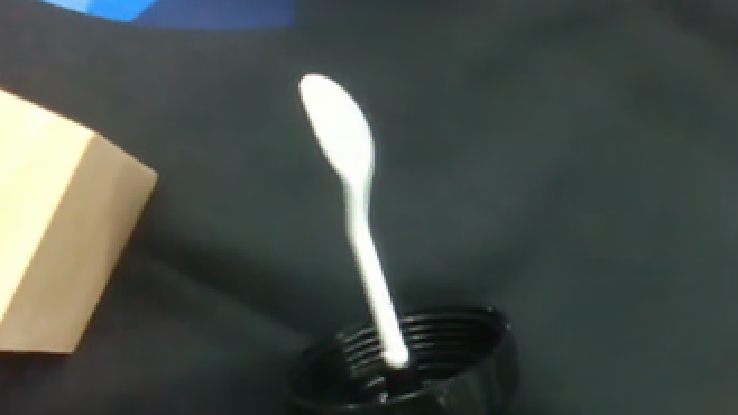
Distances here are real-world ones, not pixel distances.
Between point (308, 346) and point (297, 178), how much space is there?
0.053m

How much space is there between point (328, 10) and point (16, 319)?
0.441 ft

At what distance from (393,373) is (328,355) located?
0.086 feet

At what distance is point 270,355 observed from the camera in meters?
0.315

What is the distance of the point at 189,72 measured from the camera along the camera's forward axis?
0.330 metres

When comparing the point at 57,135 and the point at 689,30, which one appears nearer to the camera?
the point at 57,135

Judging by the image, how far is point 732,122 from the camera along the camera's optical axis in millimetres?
320

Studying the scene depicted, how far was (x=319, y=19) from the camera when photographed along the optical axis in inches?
13.01

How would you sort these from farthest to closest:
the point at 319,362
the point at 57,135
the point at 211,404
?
the point at 211,404, the point at 319,362, the point at 57,135

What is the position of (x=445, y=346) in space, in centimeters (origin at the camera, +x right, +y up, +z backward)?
(2.2, -4.0, -28.8)

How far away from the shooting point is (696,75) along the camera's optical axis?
1.058 ft

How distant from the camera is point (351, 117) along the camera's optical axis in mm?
263

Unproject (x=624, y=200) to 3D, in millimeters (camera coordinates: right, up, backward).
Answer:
(81, 2, -318)

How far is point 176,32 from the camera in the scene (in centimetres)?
33.2

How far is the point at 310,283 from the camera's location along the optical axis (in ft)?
1.043

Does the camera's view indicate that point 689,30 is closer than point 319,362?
No

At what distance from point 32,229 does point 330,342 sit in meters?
0.086

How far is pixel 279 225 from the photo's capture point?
321 mm

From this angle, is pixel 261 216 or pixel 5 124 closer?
pixel 5 124

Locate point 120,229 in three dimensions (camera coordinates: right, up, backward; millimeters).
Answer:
(-74, -7, -313)

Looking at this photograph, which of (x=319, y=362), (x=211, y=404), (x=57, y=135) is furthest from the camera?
(x=211, y=404)

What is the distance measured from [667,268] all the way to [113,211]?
0.169 m

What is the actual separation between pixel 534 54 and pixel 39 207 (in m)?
0.157
